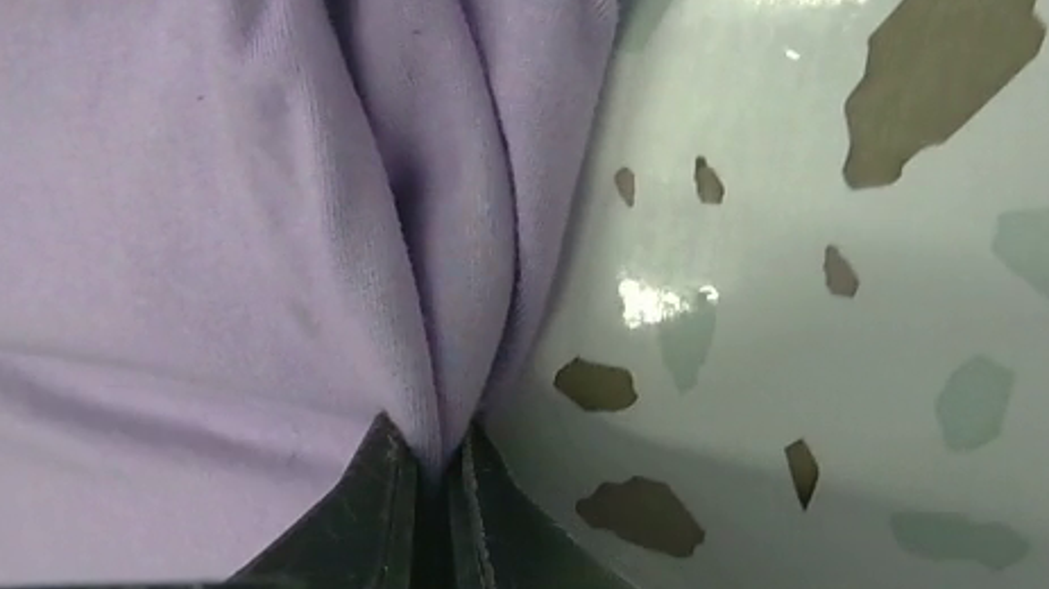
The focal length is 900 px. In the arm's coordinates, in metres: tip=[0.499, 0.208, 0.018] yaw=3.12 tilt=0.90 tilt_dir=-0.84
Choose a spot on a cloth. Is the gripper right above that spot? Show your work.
Cloth: at (166, 137)
Spot straight below the gripper: (458, 424)
Gap right in the picture ≈ -0.045 m
Gap up in the picture ≈ 0.048 m
Picture right, in the arm's axes = (cos(yaw), sin(yaw)) = (cos(3.12), sin(3.12)) = (-1.000, 0.022)
Picture up, in the arm's axes = (-sin(yaw), cos(yaw)) = (-0.022, -1.000)
Move = gap right · picture right + gap up · picture up = -0.045 · (-1.000, 0.022) + 0.048 · (-0.022, -1.000) = (0.044, -0.049) m
Goal = tip + move = (0.499, 0.208) + (0.044, -0.049) = (0.543, 0.159) m
Distance to move = √(0.044² + (-0.049)²) = 0.066 m
Lined up (within 0.02 m)? 0.066 ≥ 0.02, so no
